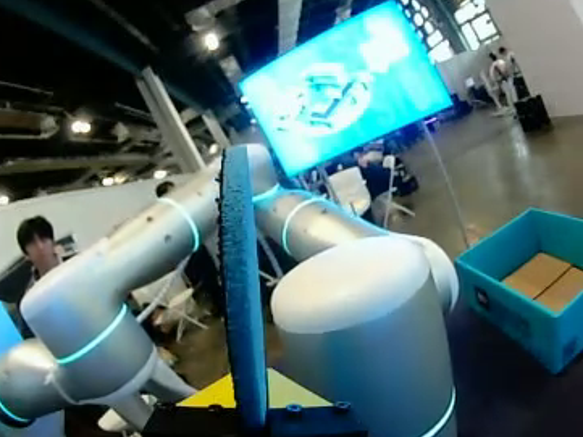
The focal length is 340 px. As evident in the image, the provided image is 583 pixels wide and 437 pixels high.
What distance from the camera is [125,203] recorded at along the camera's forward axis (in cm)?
521.1

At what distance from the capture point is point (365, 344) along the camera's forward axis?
16.2cm

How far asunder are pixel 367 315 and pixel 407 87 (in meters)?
1.690

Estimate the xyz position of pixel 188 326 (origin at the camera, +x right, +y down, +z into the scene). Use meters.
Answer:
(-1.296, 1.364, 4.004)

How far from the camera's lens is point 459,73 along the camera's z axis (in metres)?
6.556

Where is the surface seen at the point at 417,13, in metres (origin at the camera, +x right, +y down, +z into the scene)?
(2.980, -4.723, 6.409)

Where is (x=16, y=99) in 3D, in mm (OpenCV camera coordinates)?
(-3820, -1836, 3459)

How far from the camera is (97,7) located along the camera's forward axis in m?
3.424

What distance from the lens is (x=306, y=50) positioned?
5.488ft

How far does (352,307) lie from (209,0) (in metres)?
6.056

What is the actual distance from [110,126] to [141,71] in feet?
4.173

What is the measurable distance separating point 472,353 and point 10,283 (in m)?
3.118

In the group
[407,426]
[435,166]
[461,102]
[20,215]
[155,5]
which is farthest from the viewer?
[461,102]

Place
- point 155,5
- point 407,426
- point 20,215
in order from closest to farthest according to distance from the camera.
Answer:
point 407,426, point 20,215, point 155,5

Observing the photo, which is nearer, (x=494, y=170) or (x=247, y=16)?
(x=494, y=170)

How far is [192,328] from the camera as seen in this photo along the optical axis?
3921mm

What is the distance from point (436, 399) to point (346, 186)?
9.438ft

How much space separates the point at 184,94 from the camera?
19.709 ft

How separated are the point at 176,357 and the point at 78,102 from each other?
14.125ft

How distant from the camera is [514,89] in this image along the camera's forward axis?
17.446ft

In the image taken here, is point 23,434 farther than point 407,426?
Yes

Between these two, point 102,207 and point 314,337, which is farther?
point 102,207

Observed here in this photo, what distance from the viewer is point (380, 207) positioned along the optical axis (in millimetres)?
4064
